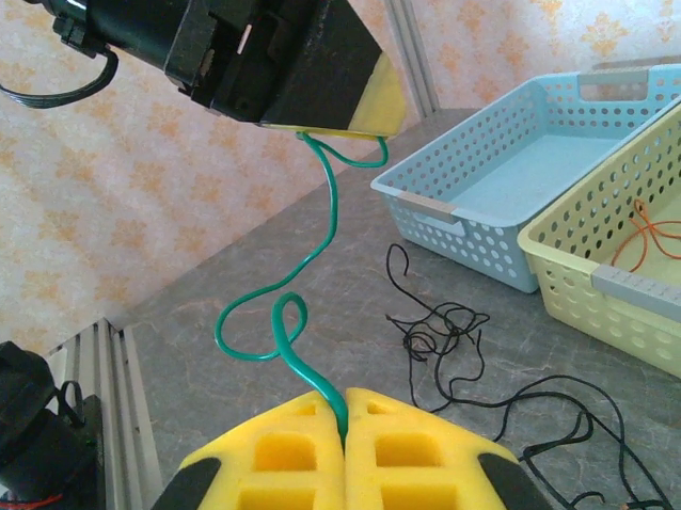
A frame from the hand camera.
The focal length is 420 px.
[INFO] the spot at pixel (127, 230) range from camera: 0.661 m
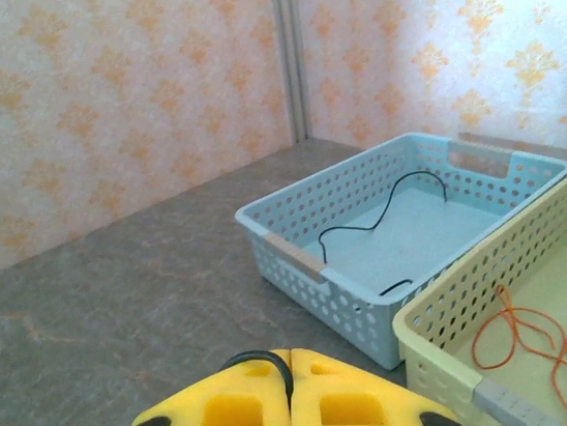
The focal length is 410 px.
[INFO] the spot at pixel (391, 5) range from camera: 0.593 m
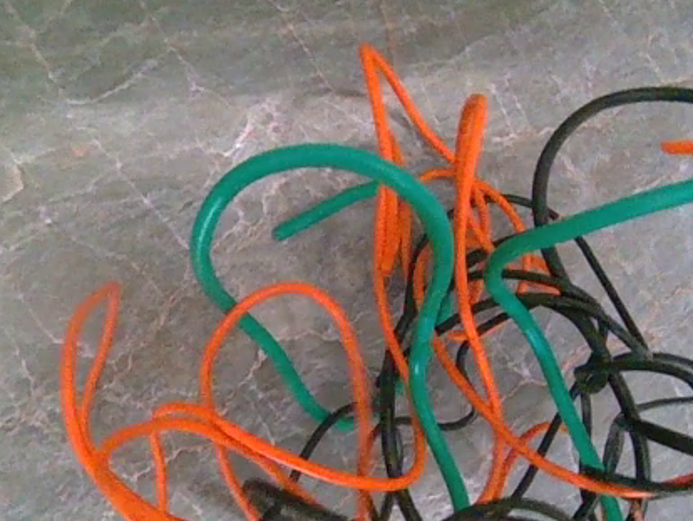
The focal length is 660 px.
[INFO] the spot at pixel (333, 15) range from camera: 0.140 m
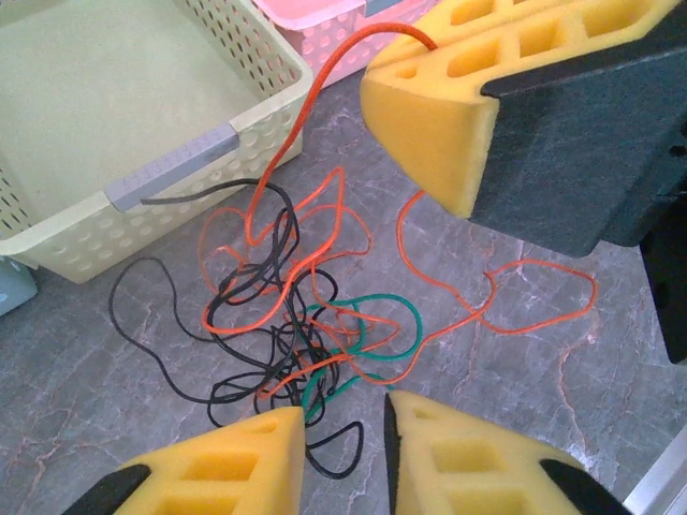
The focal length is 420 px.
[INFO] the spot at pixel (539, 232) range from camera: 0.103 m
